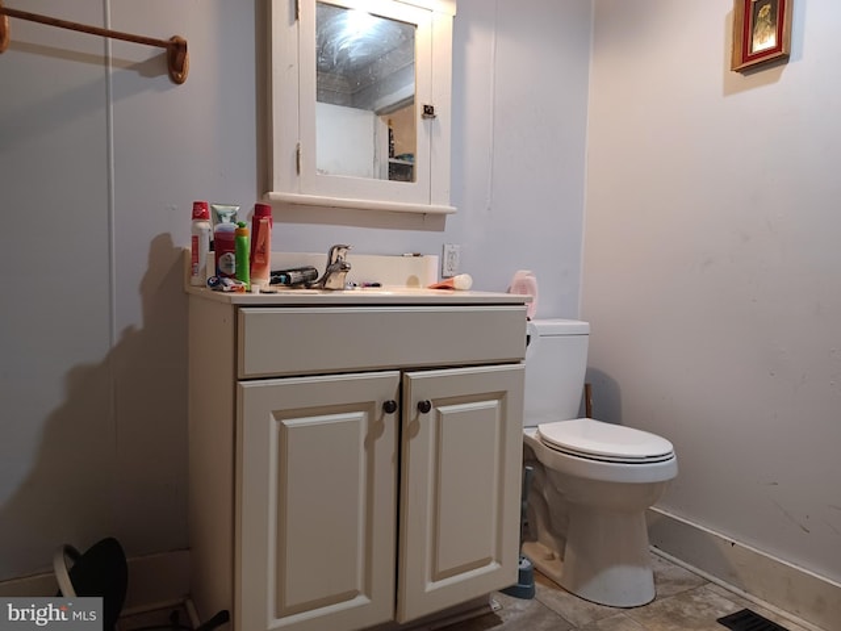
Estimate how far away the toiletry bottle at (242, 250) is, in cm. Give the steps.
Edges: (242, 221), (242, 283)
Physical span: about 13.4 cm
Apparent span = 283 - 221 = 62 px
Focal length: about 570 px
Distance from the camera = focal length * physical span / apparent span = 570 * 13.4 / 62 = 123.2 cm
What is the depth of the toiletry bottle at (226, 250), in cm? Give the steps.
Edges: (224, 222), (223, 278)
Physical span: about 12.2 cm
Apparent span = sqrt((224 - 223)^2 + (278 - 222)^2) = 56 px
Distance from the camera = focal length * physical span / apparent span = 570 * 12.2 / 56 = 124.2 cm
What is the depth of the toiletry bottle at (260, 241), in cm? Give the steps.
Edges: (262, 203), (259, 288)
Physical span: about 20.0 cm
Apparent span = sqrt((262 - 259)^2 + (288 - 203)^2) = 85 px
Distance from the camera = focal length * physical span / apparent span = 570 * 20.0 / 85 = 134.1 cm
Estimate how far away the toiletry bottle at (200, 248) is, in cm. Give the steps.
Edges: (201, 200), (199, 285)
Physical span: about 20.1 cm
Apparent span = sqrt((201 - 199)^2 + (285 - 200)^2) = 85 px
Distance from the camera = focal length * physical span / apparent span = 570 * 20.1 / 85 = 134.8 cm
